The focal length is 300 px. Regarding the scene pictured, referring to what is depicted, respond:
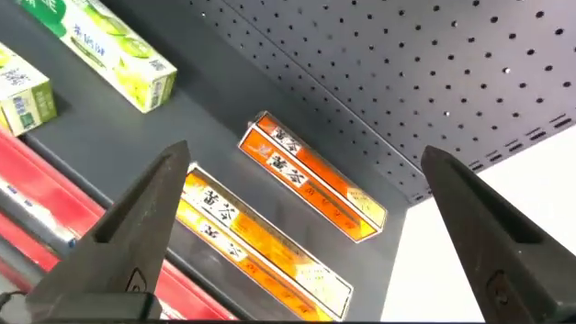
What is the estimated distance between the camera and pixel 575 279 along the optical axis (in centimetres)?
6.6

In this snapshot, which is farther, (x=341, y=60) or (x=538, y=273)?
(x=341, y=60)

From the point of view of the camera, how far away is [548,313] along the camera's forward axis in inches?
2.47

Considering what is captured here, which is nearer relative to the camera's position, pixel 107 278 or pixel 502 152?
pixel 107 278

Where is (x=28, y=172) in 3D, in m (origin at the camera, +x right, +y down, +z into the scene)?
(-0.219, 0.009, 0.250)

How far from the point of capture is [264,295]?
29.1cm

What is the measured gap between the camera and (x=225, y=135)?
35.4cm

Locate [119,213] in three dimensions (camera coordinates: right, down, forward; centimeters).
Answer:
(-4.6, 1.4, 8.2)

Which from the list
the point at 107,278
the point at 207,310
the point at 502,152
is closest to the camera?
the point at 107,278

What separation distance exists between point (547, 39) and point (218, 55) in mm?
363

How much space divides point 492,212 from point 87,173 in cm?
29.8

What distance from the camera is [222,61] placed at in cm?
40.8

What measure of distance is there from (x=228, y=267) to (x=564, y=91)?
1.240 feet

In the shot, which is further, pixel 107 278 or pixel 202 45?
pixel 202 45

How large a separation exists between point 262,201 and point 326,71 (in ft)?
0.65

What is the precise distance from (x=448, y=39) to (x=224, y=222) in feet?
0.97

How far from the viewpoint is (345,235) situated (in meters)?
0.36

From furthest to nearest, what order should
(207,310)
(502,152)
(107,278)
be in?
(502,152) → (207,310) → (107,278)

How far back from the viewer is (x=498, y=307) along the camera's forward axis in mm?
78

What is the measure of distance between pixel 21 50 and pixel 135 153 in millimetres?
142

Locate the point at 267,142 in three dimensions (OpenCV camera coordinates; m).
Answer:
(-0.023, -0.021, 0.326)

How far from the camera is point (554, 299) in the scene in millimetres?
62

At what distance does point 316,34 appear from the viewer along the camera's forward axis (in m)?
0.38
